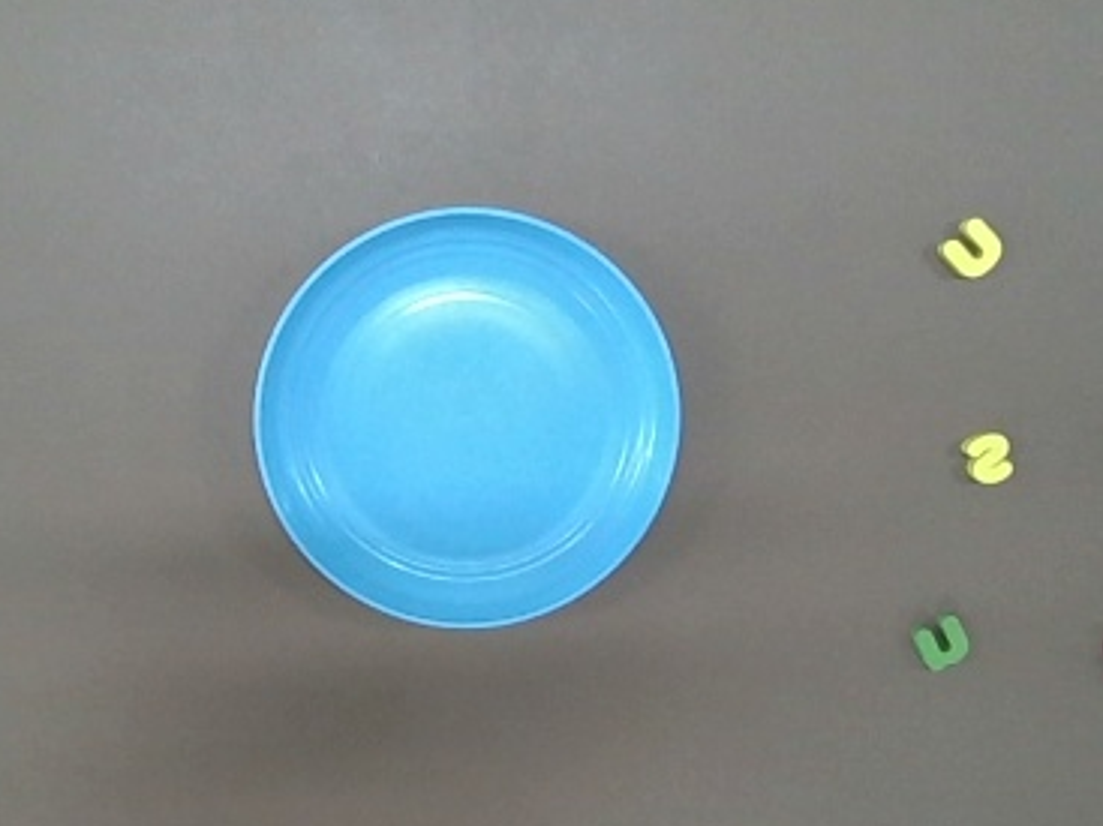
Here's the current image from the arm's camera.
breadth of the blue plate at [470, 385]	196 millimeters.
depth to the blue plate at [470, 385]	559 millimeters.
